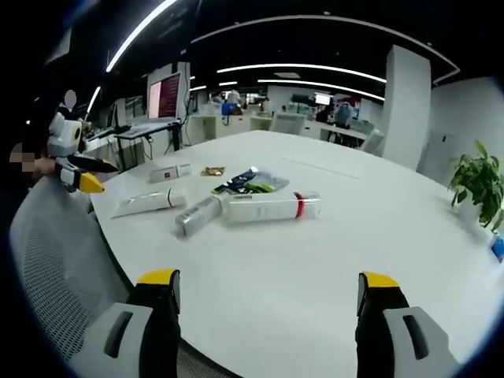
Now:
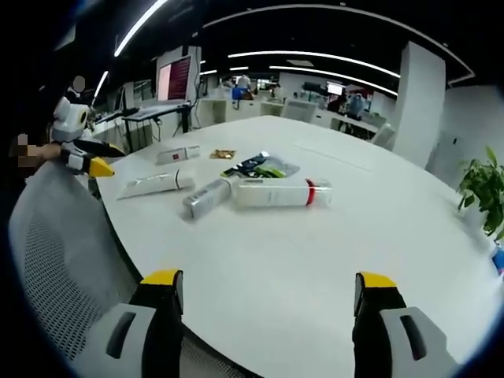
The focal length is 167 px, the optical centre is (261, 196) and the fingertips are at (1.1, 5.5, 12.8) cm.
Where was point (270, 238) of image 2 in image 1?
[261, 252]
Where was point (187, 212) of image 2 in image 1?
[180, 229]
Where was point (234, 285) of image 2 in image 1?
[228, 298]
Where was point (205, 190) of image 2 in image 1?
[197, 207]
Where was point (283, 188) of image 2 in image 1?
[272, 203]
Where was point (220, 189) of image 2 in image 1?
[211, 206]
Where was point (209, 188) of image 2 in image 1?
[200, 206]
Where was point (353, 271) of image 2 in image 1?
[352, 275]
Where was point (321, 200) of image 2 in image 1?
[310, 211]
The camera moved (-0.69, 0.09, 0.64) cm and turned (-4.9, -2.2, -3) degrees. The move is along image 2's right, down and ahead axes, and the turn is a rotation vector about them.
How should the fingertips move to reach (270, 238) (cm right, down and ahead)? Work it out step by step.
In image 1: (261, 252)
Lens distortion: small
Without the rotation = (261, 252) rotated by (4.9, 2.2, 3) degrees = (265, 237)
Shift in x = 265 - 270 = -5 px, too small to triangulate
Depth by eye ~ 22.8 cm
Right of the camera = (x - centre x) * depth / focal length = (270 - 261) * 22.8 / 167 = 1.2 cm
Down from the camera = (y - centre y) * depth / focal length = (238 - 196) * 22.8 / 167 = 5.7 cm
From the fingertips = (right, down, depth) - fingertips = (1.2, 5.7, 22.8) - (1.1, 5.5, 12.8) = (0.1, 0.2, 10.0) cm
Between the fingers? no
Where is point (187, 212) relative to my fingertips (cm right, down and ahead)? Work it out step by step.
In image 1: (180, 229)
Lens distortion: small
Without the rotation = (180, 229) rotated by (4.9, 2.2, 3) degrees = (187, 210)
Shift in y = 210 - 212 = -2 px, too small to triangulate
Depth by eye ~ 25.4 cm
Right of the camera ~ -12.1 cm
Down from the camera ~ 2.5 cm
From the fingertips = (right, down, depth) - fingertips = (-12.1, 2.5, 25.4) - (1.1, 5.5, 12.8) = (-13.2, -3.0, 12.6) cm
Between the fingers? no
